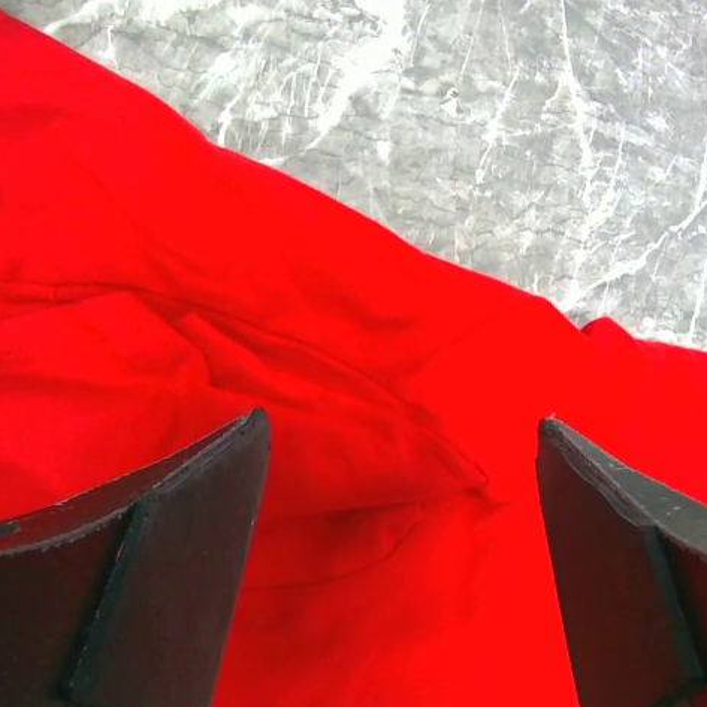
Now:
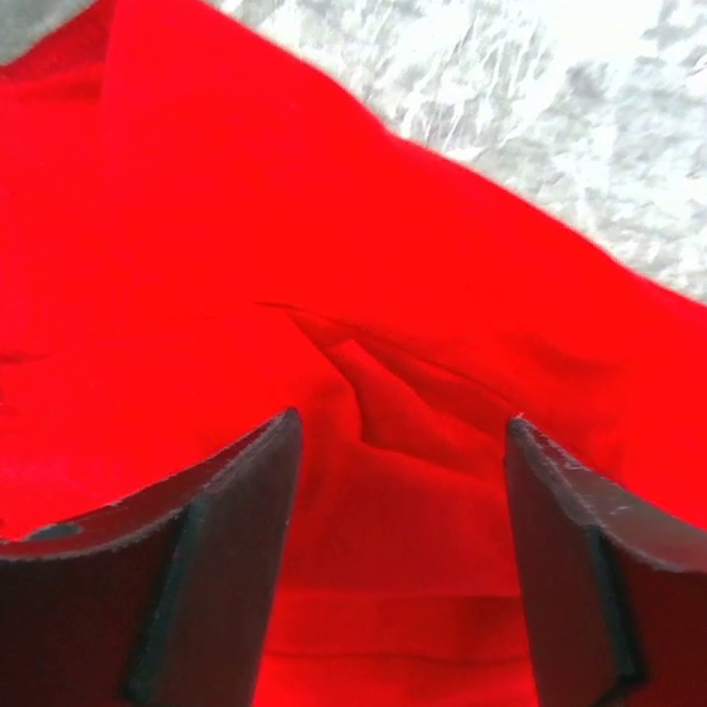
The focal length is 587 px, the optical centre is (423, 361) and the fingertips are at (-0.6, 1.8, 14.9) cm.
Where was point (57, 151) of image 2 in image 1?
out of view
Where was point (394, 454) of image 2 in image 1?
[242, 405]
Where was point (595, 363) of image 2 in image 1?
[398, 322]
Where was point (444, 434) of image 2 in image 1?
[283, 386]
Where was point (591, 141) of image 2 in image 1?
[374, 151]
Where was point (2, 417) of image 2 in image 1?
out of view
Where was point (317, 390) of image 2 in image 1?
[170, 357]
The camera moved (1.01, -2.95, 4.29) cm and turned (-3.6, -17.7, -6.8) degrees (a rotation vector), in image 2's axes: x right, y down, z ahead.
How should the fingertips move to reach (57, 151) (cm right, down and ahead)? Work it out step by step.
Match in image 1: out of view, so can't triangulate
Depth by eye ≈ 16.2 cm
Right of the camera ≈ -10.3 cm
Down from the camera ≈ -5.9 cm
Offset = (right, down, depth) - fingertips = (-10.3, -5.9, 16.2) - (-0.6, 1.8, 14.9) = (-9.7, -7.7, 1.3) cm
Between the fingers? no
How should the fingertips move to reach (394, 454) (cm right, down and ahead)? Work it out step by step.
Match in image 1: (242, 405)
Lens distortion: small
Corrected for the turn = (242, 405) rotated by (3.6, 17.7, 6.8) degrees = (427, 356)
Shift in y = 356 - 454 = -98 px
Pixels from centre = 356 - 361 = -5 px
Depth = (focal length × move down - pixels from centre × move ahead) / shift = (587 × (-2.95) - (-5) × 4.29) / (-98) = (-1731.65 - (-21.45)) / (-98) = -1710.2 / (-98) = 17.5 cm
Right of the camera = (x - centre x) × depth / focal length = (394 - 423) × 17.5 / 587 = -0.9 cm
Down from the camera = (y - centre y) × depth / focal length = (454 - 361) × 17.5 / 587 = 2.8 cm
Offset = (right, down, depth) - fingertips = (-0.9, 2.8, 17.5) - (-0.6, 1.8, 14.9) = (-0.3, 1.0, 2.6) cm
Between the fingers? no
